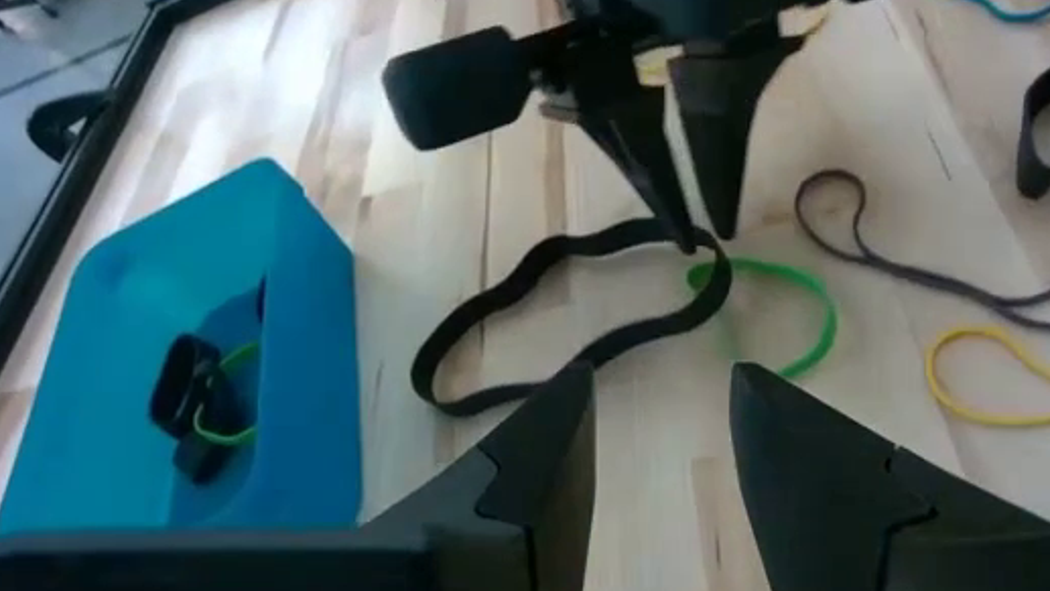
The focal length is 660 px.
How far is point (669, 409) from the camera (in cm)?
25.5
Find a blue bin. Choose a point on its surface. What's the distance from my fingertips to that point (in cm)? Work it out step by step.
Where the fingertips would meet: at (665, 392), depth ≈ 11.0 cm
Blue bin: at (167, 279), depth ≈ 36.2 cm
Ahead = object depth − fingertip depth = 36.2 − 11.0 = 25.2 cm
Right of the fingertips ≈ -25.3 cm
Down from the fingertips ≈ -1.8 cm
Distance = √(ahead² + right² + down²) = √(25.2² + (-25.3)² + (-1.8)²) = 35.8 cm
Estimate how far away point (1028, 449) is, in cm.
20.5
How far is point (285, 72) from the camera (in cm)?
51.4
